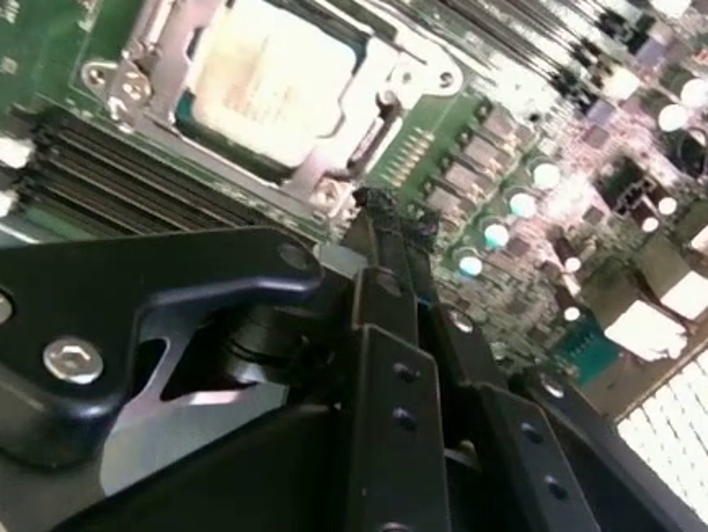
- How far is the point at (10, 291) from me, looking through this camera, in centimetres?
- 7.5 cm
- What's the camera depth reading for the point at (48, 146), in centimetres?
- 20.3 cm
- Which is further into the scene, the point at (198, 496) or the point at (219, 358)?
- the point at (219, 358)
- Give me the direct distance from the point at (93, 70) to the point at (651, 346). [centimetres]
- 20.5 cm
- Tell me how far into the scene the point at (661, 297) sits, measured from the camera. [centimetres]
- 21.6 cm
- What's the camera's distance to the point at (93, 70), in centimetres?
- 20.2 cm
- The point at (651, 346) — depth, in centimetres?
- 22.3 cm
